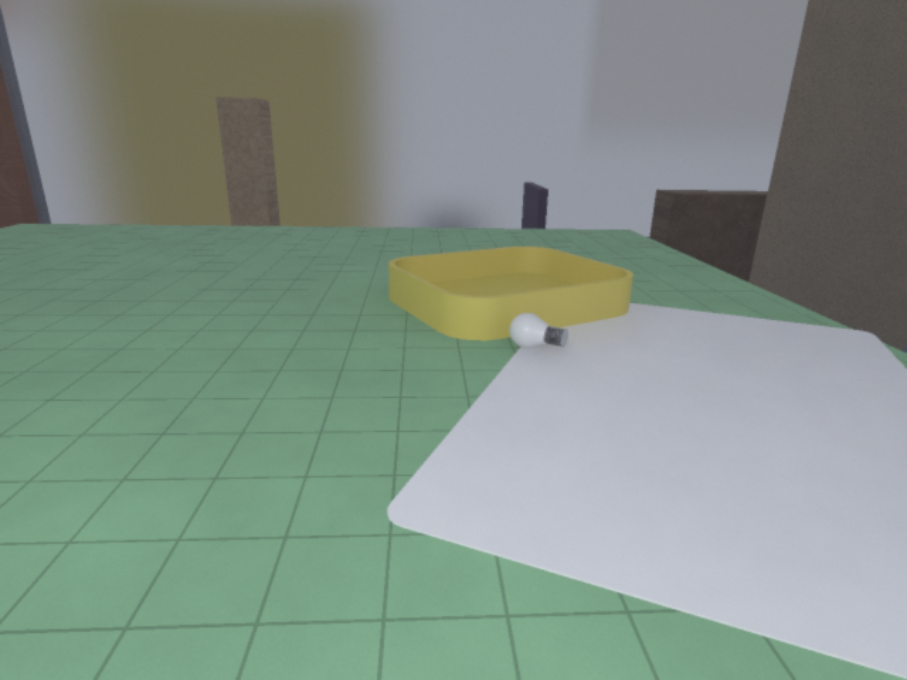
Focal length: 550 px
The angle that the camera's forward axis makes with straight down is 70°.
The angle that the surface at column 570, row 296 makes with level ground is 90°.
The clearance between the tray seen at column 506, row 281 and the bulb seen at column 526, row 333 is 9 mm.
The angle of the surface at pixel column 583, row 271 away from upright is 0°.
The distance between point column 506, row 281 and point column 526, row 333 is 165 mm.
